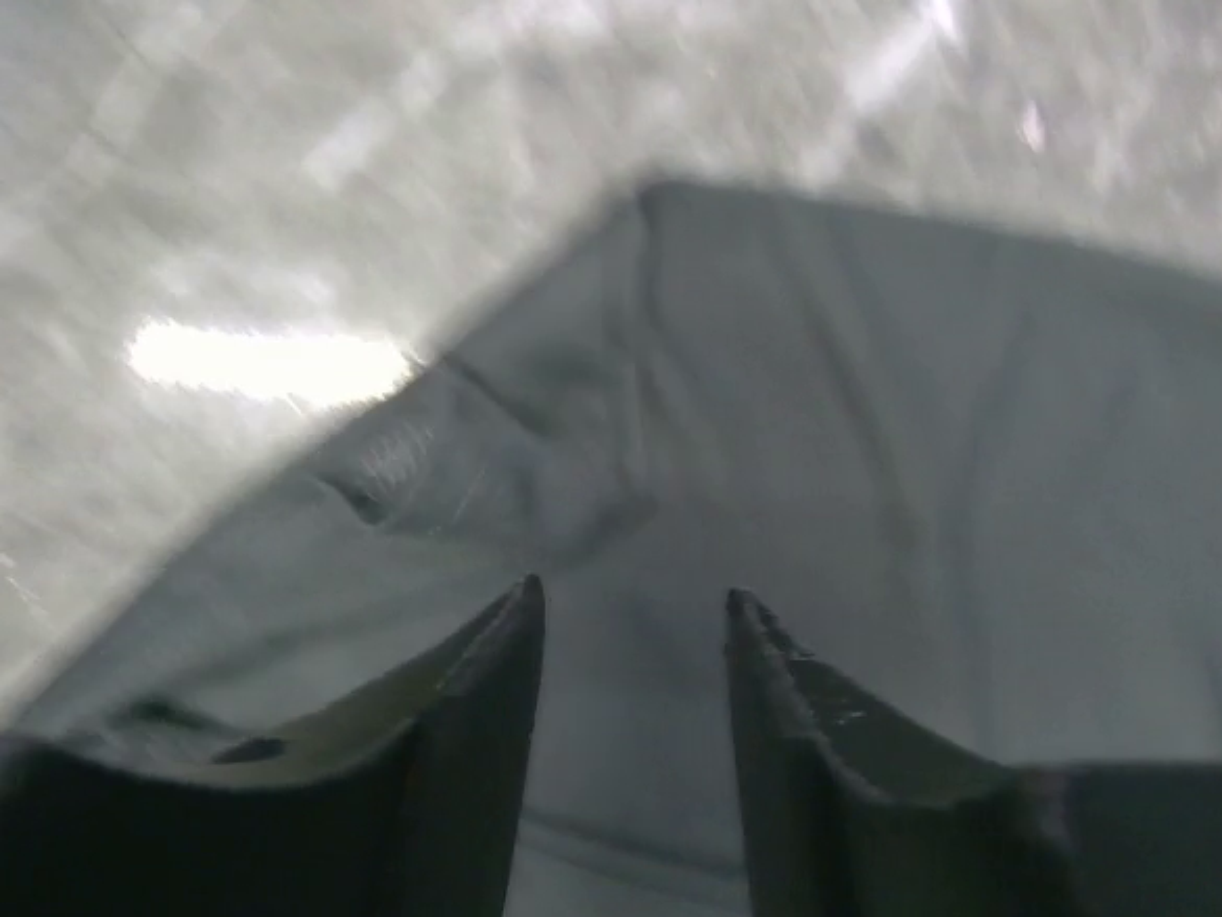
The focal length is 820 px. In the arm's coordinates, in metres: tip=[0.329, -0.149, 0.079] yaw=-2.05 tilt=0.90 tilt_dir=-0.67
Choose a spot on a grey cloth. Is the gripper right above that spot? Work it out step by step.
Grey cloth: at (1018, 471)
Going straight down, the gripper lands at: (587, 572)
Offset right in the image ≈ 0.125 m
Offset up in the image ≈ 0.029 m
Image right, in the arm's axes = (cos(yaw), sin(yaw)) = (cos(-2.05), sin(-2.05)) = (-0.461, -0.887)
Image up, in the arm's axes = (-sin(yaw), cos(yaw)) = (0.887, -0.461)
Move = offset right × image right + offset up × image up = 0.125 × (-0.461, -0.887) + 0.029 × (0.887, -0.461) = (-0.032, -0.124) m
New position = tip + move = (0.329, -0.149) + (-0.032, -0.124) = (0.297, -0.273) m
Distance to move = √((-0.032)² + (-0.124)²) = 0.128 m
Lined up (within 0.02 m)? 0.128 ≥ 0.02, so no
